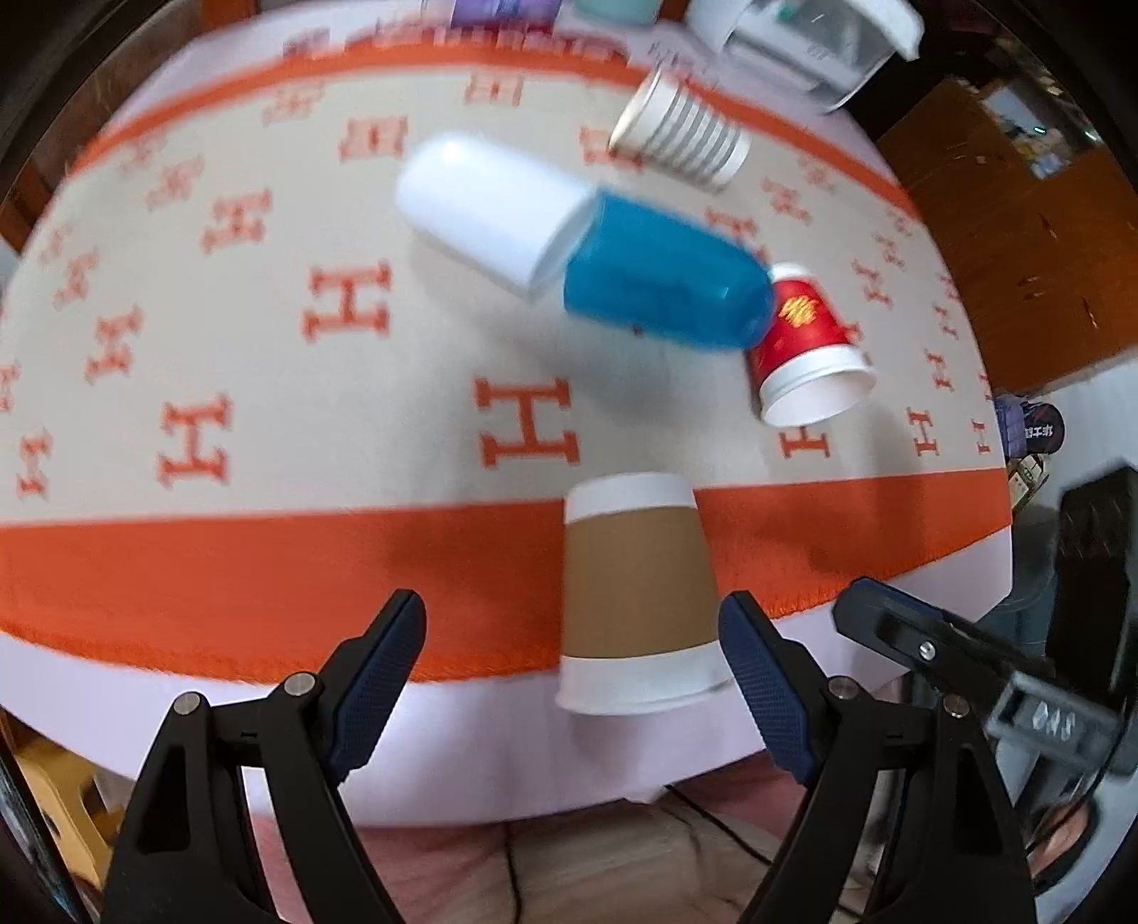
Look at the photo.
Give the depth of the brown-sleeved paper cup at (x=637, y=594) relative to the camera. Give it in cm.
14.3 centimetres
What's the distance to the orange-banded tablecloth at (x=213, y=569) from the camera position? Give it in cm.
15.2 centimetres
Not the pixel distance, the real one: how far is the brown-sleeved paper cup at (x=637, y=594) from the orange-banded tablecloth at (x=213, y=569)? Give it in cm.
18.9 centimetres
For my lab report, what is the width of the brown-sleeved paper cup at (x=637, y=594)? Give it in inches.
2.3 inches
